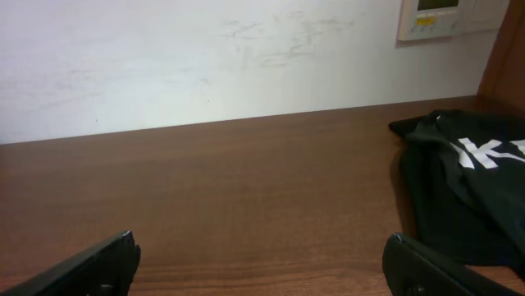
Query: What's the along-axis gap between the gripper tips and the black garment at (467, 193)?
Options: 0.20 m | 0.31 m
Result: 0.20 m
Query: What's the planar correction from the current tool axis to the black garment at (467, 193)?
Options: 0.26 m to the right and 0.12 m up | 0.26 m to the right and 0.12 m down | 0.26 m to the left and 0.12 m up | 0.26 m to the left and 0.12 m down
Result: 0.26 m to the right and 0.12 m down
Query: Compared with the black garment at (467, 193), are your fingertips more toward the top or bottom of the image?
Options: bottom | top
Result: bottom
